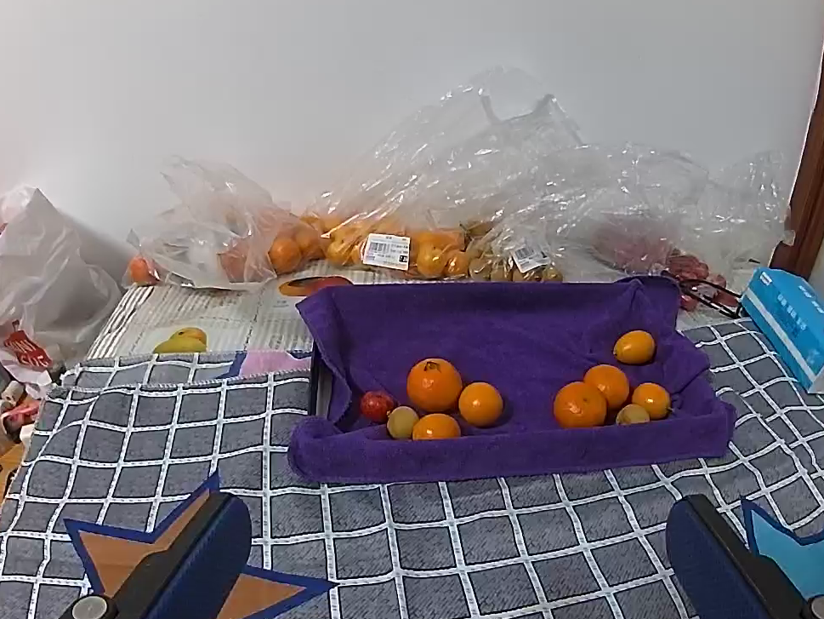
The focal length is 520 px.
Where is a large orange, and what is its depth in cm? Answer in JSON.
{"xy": [432, 384], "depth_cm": 40.0}
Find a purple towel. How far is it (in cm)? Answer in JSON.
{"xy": [521, 338], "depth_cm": 49.6}
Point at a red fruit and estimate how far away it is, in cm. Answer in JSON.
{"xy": [375, 404], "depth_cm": 39.3}
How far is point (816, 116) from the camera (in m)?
0.611
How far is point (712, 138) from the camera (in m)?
0.640
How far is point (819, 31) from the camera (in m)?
0.536
